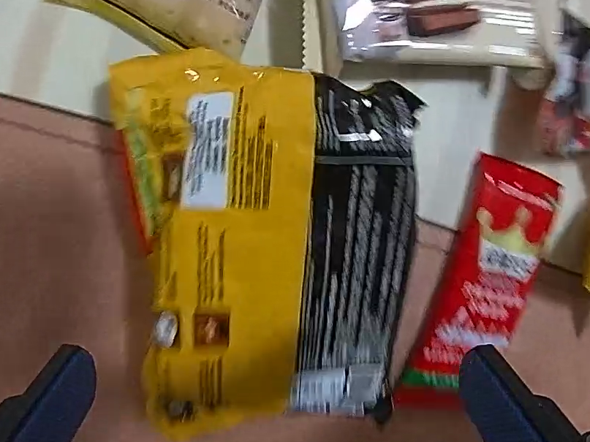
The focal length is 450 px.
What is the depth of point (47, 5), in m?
0.158
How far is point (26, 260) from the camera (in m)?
0.177
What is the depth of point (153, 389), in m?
0.174
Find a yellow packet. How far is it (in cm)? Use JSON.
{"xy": [273, 184], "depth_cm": 15.4}
